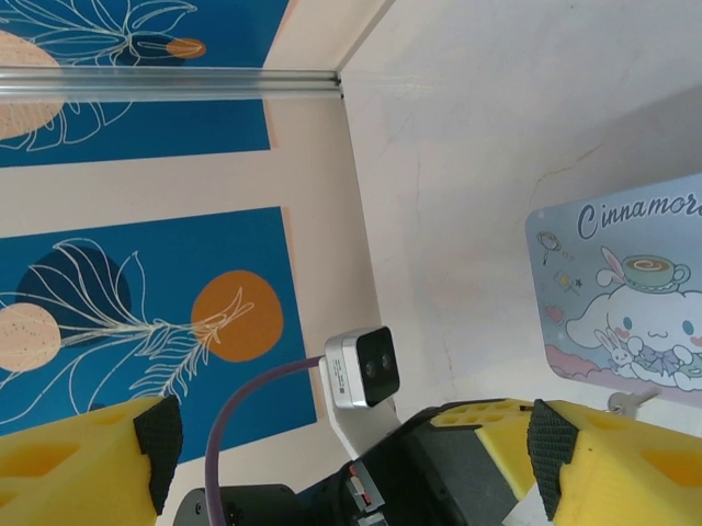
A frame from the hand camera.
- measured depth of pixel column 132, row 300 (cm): 70.4
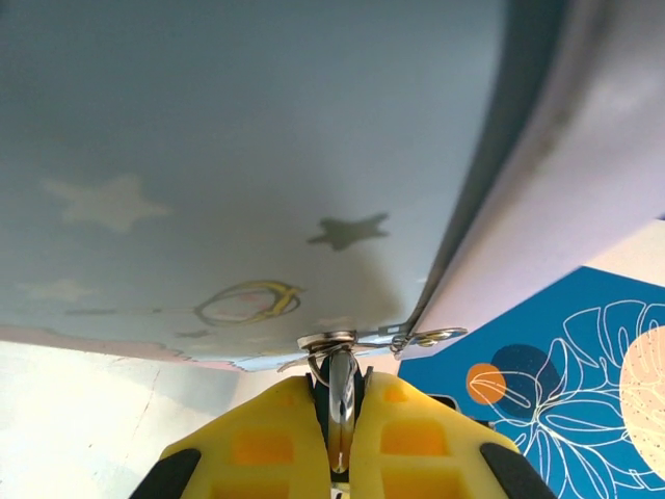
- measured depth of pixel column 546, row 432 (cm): 61.1
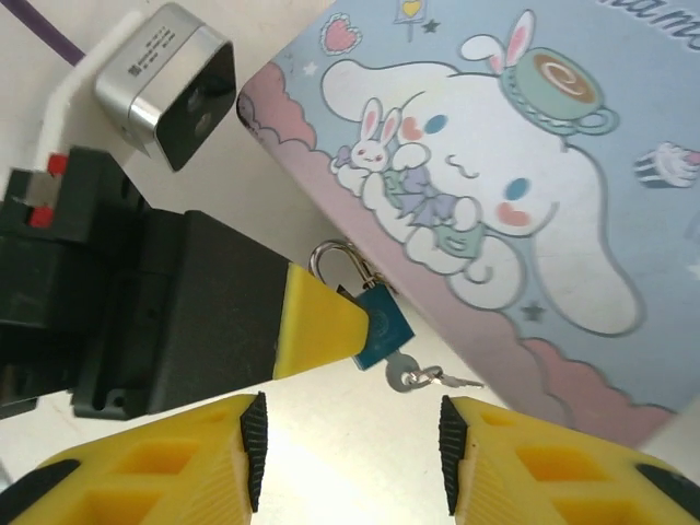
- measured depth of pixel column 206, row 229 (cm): 12.8
